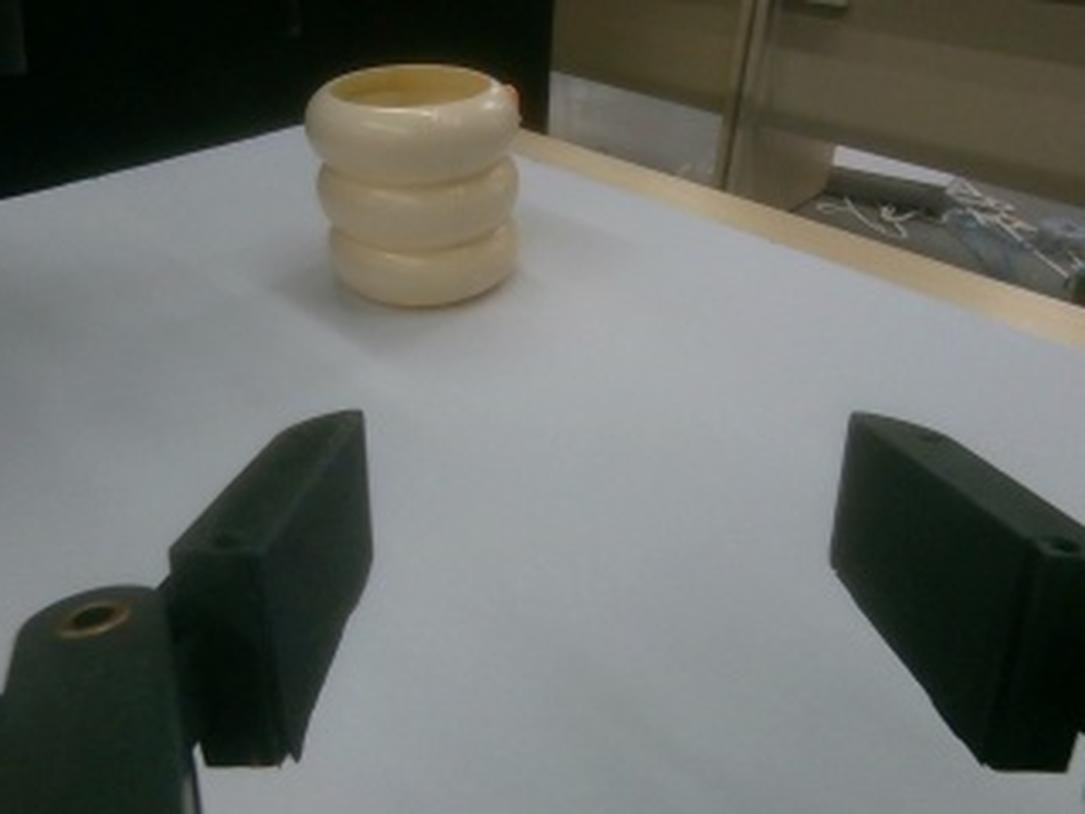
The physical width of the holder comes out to 0.10m.
